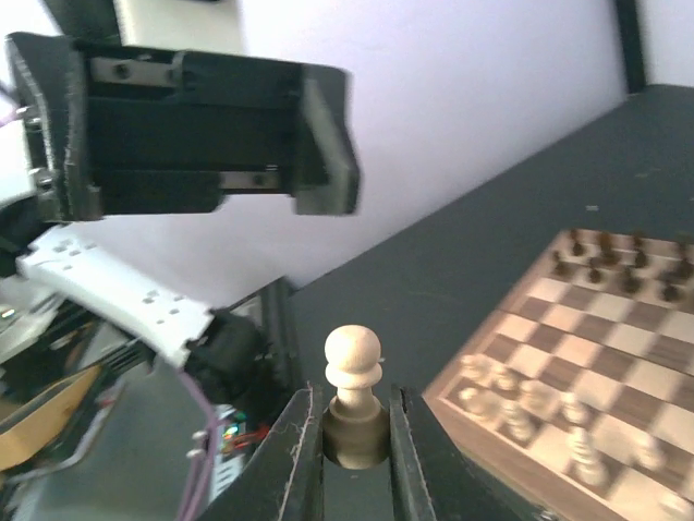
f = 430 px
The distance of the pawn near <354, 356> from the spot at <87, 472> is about 74.7cm.
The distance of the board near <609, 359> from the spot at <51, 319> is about 144.5cm.
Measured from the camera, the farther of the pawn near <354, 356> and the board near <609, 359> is the board.
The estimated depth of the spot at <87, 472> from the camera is 63.8cm.
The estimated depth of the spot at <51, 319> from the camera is 127.1cm.
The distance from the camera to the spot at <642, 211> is 50.2cm.
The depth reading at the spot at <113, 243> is 72.6cm.
